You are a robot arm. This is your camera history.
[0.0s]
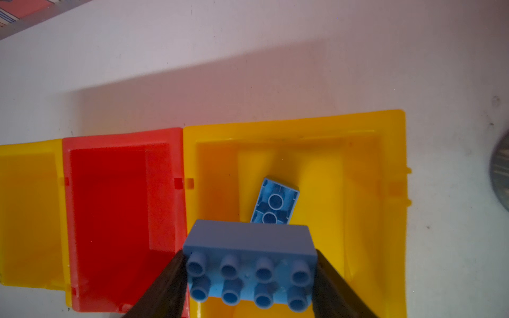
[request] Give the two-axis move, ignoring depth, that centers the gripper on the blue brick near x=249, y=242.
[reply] right 0.3cm, then up 1.7cm
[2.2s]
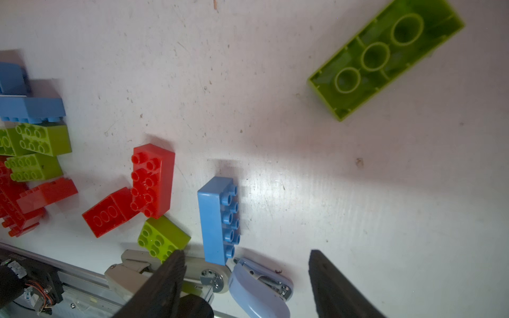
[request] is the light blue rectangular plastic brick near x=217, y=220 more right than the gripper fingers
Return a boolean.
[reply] false
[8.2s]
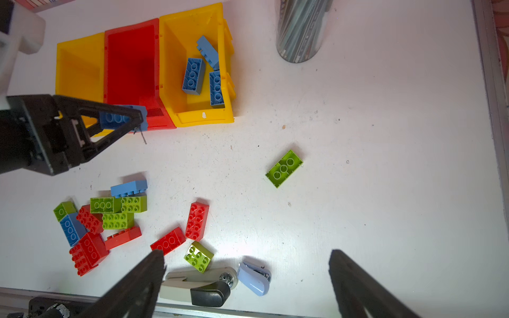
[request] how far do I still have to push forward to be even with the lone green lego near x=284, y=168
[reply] 21.9cm
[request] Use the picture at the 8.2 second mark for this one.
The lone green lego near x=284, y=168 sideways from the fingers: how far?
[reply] right 7.4cm
